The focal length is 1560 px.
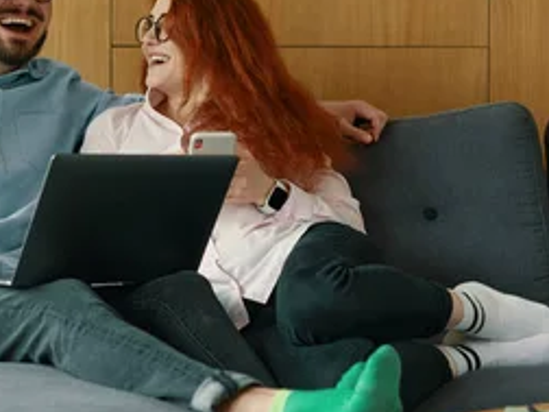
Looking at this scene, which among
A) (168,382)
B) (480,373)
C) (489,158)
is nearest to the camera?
(168,382)

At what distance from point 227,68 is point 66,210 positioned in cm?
83

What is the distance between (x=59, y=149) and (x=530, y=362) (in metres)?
1.03

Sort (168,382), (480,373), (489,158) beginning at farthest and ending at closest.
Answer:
1. (489,158)
2. (480,373)
3. (168,382)

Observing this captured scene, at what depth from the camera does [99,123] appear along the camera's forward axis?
322 centimetres

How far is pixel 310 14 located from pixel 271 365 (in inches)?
45.8

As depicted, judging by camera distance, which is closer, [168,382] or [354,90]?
[168,382]

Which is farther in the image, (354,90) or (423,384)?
(354,90)

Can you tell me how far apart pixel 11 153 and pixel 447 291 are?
91 cm

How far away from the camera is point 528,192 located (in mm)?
3371

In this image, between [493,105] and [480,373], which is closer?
[480,373]

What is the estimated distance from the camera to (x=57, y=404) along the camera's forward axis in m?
2.24

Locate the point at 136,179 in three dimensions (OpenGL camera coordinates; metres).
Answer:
(-0.22, 0.04, -2.53)

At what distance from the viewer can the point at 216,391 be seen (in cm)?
232

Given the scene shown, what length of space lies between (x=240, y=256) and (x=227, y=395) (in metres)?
0.74

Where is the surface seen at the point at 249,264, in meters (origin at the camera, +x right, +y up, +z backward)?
(-0.05, -0.11, -3.03)

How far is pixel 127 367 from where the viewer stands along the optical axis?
2.42m

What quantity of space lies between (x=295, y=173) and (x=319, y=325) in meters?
0.46

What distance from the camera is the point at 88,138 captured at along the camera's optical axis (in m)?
3.21

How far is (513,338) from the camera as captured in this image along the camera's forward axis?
3042 millimetres

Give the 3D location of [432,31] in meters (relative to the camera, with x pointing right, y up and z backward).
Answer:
(0.38, 0.42, -3.75)

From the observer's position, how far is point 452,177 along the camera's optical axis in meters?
3.34

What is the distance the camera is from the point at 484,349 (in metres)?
2.94
